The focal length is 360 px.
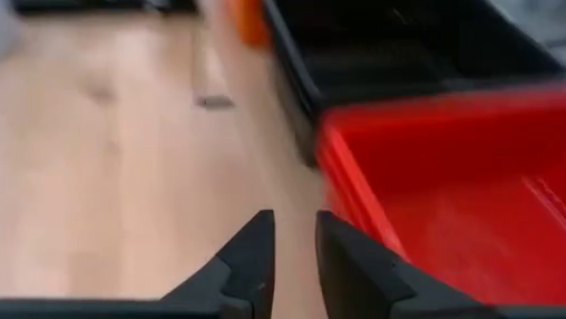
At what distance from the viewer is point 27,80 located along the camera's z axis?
43.1cm

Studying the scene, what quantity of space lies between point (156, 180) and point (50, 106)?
170 millimetres

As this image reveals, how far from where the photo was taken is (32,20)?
512mm

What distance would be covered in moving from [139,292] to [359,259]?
272 millimetres

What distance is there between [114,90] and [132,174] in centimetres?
14.0

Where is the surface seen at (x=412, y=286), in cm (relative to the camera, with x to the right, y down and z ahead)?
(2.3, 2.3, 6.5)

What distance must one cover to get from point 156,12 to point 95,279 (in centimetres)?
44.7

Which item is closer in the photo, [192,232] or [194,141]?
[192,232]

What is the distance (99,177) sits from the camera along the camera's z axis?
1.177ft

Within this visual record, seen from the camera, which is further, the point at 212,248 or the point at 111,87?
the point at 111,87

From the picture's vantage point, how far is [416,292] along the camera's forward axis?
6.3 centimetres

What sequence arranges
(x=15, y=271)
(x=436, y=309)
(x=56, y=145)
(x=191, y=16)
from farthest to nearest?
(x=191, y=16) > (x=56, y=145) > (x=15, y=271) > (x=436, y=309)

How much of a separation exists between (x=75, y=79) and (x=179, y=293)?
0.476 m

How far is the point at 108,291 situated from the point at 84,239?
5.8 centimetres

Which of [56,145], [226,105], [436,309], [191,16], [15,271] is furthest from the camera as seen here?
[191,16]

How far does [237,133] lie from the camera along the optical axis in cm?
43.6

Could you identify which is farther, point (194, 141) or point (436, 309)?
point (194, 141)

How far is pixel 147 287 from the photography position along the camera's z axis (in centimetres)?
29.7

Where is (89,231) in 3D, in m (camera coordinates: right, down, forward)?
(-0.179, 0.066, 0.320)

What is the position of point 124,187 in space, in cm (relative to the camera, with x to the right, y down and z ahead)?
(-16.1, 2.9, 35.6)

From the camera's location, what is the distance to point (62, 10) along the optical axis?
53.4cm

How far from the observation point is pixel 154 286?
299mm

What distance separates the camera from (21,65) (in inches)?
17.58
